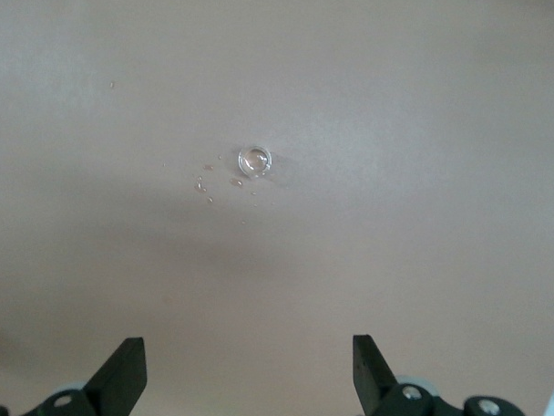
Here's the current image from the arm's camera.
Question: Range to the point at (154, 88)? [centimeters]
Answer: 58.5 cm

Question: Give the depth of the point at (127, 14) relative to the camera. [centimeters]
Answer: 57.2 cm

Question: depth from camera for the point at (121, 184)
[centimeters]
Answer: 60.4 cm

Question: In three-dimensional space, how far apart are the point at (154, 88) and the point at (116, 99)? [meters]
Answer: 0.068 m

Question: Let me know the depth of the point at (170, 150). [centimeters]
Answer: 59.7 cm

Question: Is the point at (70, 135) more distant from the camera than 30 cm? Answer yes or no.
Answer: Yes

